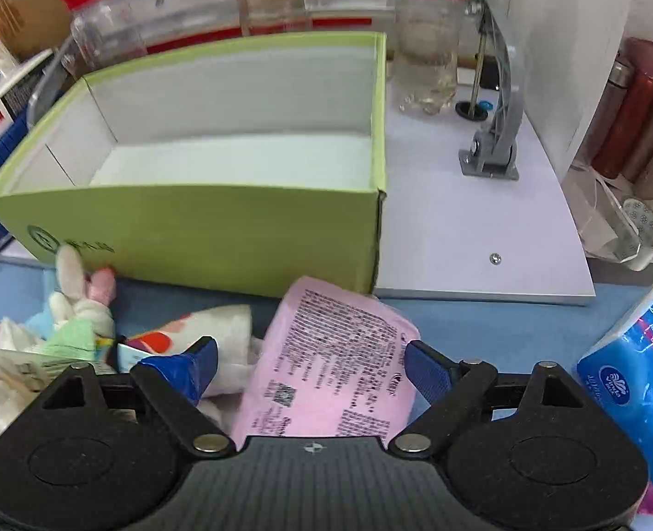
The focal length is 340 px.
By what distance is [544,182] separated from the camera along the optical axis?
9.20 inches

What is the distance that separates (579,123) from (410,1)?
0.160 metres

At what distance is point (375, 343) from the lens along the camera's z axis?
0.158 metres

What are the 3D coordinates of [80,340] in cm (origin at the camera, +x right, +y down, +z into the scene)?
(-12.8, 4.0, 14.3)

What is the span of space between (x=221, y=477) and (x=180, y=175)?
0.883 feet

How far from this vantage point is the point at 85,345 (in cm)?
14.2

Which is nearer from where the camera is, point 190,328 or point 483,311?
point 190,328

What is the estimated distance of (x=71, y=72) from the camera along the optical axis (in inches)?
9.70

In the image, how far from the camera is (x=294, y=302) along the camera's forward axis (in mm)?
160

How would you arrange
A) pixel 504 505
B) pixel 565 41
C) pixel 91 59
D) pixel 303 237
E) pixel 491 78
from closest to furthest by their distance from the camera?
pixel 504 505, pixel 303 237, pixel 565 41, pixel 91 59, pixel 491 78

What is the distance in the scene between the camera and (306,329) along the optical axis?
0.156 metres

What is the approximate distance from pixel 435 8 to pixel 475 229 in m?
0.167

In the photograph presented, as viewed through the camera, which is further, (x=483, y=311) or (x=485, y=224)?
(x=485, y=224)

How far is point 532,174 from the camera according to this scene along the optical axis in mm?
239

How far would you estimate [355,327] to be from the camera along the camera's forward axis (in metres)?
0.159

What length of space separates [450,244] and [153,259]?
0.182 metres

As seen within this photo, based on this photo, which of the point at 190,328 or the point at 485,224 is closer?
the point at 190,328

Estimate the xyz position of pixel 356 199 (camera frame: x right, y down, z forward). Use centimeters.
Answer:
(1.0, -2.3, 11.6)

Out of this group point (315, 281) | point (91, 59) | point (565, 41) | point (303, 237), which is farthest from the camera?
point (91, 59)

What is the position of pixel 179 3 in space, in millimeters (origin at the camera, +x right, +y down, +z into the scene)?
(-169, -308, 289)

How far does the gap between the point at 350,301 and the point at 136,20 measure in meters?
0.427

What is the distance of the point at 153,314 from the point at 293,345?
121 mm

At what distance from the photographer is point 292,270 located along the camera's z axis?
0.166m
